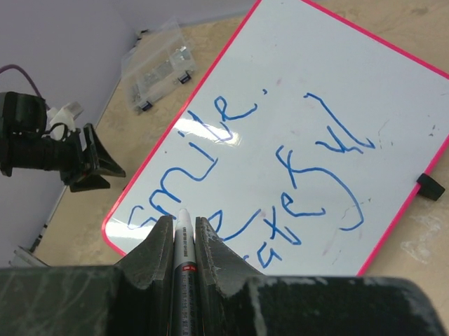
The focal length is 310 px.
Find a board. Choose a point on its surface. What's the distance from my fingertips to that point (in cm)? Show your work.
Where the fingertips would meet: pixel (186, 226), depth ≈ 14.8 cm
Board: pixel (321, 117), depth ≈ 38.2 cm
Ahead = object depth − fingertip depth = 38.2 − 14.8 = 23.4 cm
Right of the fingertips ≈ 16.7 cm
Down from the fingertips ≈ -9.6 cm
Straight-line distance = √(ahead² + right² + down²) = √(23.4² + 16.7² + (-9.6)²) = 30.3 cm
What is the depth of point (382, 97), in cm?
37.6
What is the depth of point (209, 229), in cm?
12.2
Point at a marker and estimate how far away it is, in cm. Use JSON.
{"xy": [185, 311], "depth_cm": 8.9}
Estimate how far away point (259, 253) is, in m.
0.372
